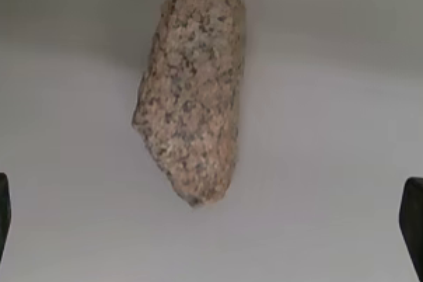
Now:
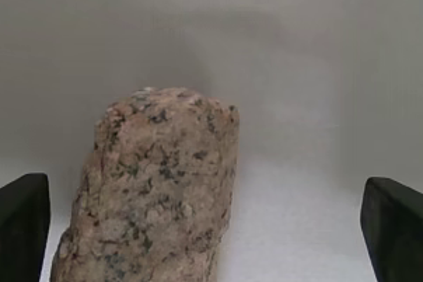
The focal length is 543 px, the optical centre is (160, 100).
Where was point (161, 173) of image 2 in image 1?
[200, 28]
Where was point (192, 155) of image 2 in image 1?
[217, 18]
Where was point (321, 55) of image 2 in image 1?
out of view
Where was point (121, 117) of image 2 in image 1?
out of view
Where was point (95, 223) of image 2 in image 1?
[165, 54]
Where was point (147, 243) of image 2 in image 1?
[194, 70]
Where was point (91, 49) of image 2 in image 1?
out of view
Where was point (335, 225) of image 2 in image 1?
[314, 84]
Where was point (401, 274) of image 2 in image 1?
on the gripper
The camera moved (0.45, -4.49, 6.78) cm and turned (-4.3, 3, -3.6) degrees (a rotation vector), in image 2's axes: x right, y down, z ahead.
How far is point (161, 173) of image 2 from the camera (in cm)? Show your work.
In image 1: (200, 28)
Lens distortion: small
Corrected for the turn = (200, 28) rotated by (4.3, -3, 3.6) degrees = (178, -12)
Shift in y = -12 − 173 = -185 px
Pixels from centre = -12 − 100 = -112 px
Depth = (focal length × move down − pixels from centre × move ahead) ÷ shift = (543 × (-4.49) − (-112) × 6.78) ÷ (-185) = (-2438.07 − (-759.36)) ÷ (-185) = -1678.71 ÷ (-185) = 9.1 cm
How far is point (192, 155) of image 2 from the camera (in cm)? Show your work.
In image 1: (217, 18)
Lens distortion: small
Corrected for the turn = (217, 18) rotated by (4.3, -3, 3.6) degrees = (195, -21)
Shift in y = -21 − 155 = -176 px
Pixels from centre = -21 − 100 = -121 px
Depth = (focal length × move down − pixels from centre × move ahead) ÷ shift = (543 × (-4.49) − (-121) × 6.78) ÷ (-176) = (-2438.07 − (-820.38)) ÷ (-176) = -1617.69 ÷ (-176) = 9.2 cm
